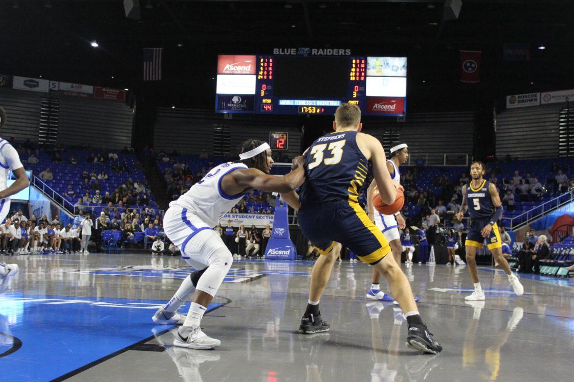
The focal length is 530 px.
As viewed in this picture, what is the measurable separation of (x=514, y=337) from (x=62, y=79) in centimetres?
3100

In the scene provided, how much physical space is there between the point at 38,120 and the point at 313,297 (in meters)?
30.5

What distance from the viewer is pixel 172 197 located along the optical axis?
26.7 metres

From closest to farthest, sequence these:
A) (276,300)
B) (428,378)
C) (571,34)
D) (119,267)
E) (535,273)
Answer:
(428,378) → (276,300) → (119,267) → (535,273) → (571,34)

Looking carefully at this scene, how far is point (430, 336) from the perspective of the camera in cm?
370

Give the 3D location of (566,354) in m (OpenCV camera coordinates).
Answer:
(1.96, 1.15, 3.73)

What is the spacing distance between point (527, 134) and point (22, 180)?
1184 inches

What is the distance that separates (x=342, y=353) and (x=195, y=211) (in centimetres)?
151

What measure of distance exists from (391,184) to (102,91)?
3050 centimetres

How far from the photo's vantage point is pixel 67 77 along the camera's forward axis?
30564 millimetres

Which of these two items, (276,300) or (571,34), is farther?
(571,34)

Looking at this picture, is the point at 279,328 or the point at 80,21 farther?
the point at 80,21

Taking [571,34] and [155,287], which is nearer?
[155,287]

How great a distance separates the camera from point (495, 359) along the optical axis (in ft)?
11.5

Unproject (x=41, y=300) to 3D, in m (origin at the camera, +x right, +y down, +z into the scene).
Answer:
(-2.60, 1.16, 5.61)

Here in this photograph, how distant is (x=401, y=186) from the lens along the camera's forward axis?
553 centimetres

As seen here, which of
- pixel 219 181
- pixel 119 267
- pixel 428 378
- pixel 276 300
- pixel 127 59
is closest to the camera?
pixel 428 378

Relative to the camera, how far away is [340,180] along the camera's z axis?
402cm

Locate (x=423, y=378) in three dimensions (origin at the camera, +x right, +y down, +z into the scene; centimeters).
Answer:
(76, 105, 298)

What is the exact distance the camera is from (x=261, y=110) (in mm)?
20158

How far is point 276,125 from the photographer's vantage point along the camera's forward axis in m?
34.1

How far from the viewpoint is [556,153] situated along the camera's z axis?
29.4m

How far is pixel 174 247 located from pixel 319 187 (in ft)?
56.0
